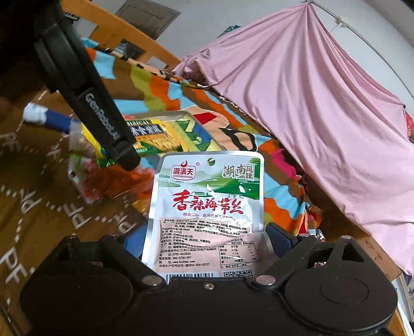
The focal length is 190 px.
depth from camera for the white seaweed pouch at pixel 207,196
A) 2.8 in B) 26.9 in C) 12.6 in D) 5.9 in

D) 5.9 in

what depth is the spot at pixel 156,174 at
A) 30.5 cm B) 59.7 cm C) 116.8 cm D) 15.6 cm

D) 15.6 cm

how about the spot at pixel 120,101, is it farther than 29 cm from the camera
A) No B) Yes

B) Yes

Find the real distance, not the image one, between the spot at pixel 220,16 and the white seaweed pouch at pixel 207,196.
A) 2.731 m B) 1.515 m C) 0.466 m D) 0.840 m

B) 1.515 m

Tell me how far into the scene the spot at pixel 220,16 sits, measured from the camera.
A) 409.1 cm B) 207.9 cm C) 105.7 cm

C) 105.7 cm

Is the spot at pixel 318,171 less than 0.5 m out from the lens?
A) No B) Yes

A) No

